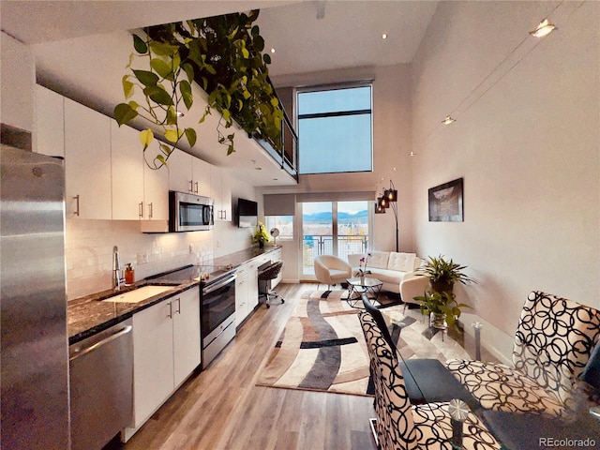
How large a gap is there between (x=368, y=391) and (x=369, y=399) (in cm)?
9

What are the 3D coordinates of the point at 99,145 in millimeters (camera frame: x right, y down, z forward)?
(-1408, -557, 1668)

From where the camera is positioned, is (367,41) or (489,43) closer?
(489,43)

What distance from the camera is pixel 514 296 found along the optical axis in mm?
2297

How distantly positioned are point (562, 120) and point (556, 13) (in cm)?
81

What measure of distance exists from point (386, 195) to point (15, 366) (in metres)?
4.15

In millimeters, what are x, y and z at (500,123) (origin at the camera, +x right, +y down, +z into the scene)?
(2067, -1050, 2449)

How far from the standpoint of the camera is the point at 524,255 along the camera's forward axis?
216 cm

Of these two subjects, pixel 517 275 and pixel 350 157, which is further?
pixel 350 157

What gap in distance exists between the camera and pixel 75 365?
48.8 inches

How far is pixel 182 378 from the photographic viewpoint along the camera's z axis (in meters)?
2.09

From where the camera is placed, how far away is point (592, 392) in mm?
1168

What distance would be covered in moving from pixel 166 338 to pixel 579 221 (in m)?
3.18

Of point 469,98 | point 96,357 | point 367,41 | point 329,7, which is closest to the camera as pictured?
point 96,357

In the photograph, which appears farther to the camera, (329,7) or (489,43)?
(329,7)

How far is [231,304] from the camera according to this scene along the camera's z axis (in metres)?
2.97

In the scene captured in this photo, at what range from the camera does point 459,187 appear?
10.7 ft

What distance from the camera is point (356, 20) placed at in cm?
410

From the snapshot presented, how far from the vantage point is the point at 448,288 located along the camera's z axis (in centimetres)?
320

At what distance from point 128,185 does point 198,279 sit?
1.07 metres

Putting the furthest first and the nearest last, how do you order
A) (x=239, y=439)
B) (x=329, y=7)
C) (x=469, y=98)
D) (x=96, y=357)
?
1. (x=329, y=7)
2. (x=469, y=98)
3. (x=239, y=439)
4. (x=96, y=357)

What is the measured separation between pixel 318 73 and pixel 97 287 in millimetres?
5712

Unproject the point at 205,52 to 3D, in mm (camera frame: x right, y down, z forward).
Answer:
(-564, -1031, 1421)
